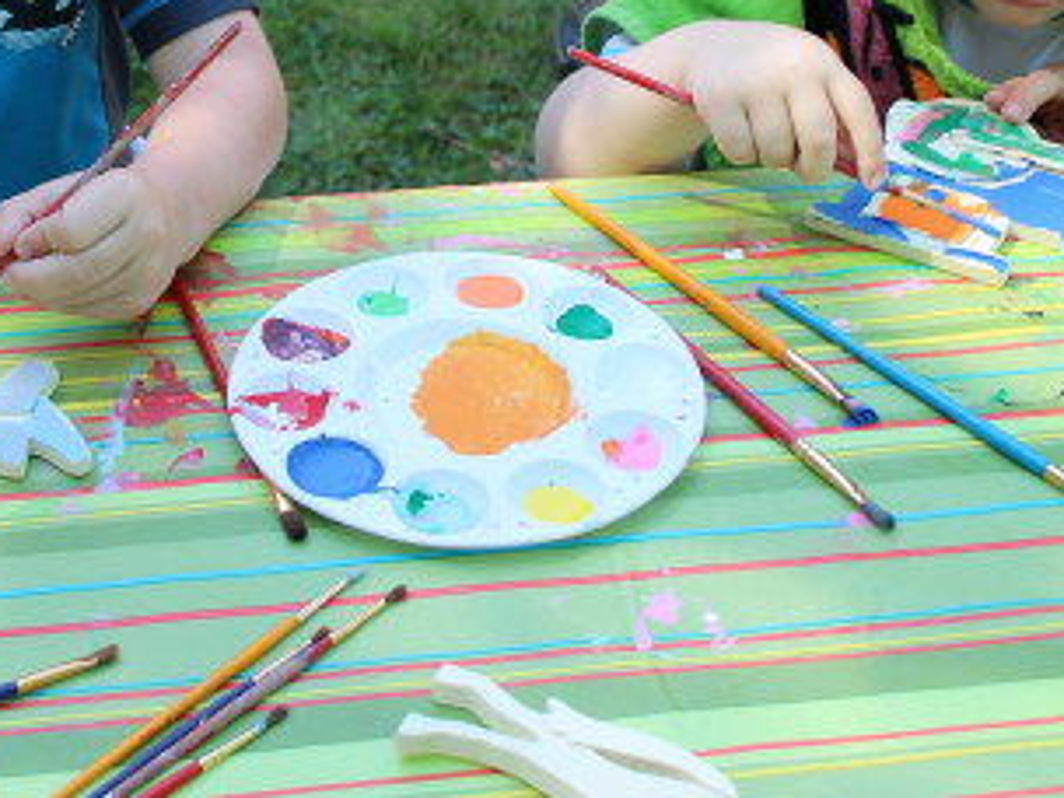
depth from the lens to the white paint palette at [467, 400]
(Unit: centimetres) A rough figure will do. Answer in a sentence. The white paint palette at [467, 400] appears at a camera distance of 90 centimetres.
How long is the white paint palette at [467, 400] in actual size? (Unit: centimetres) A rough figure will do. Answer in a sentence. The span of the white paint palette at [467, 400] along its longest direction is 17 centimetres.
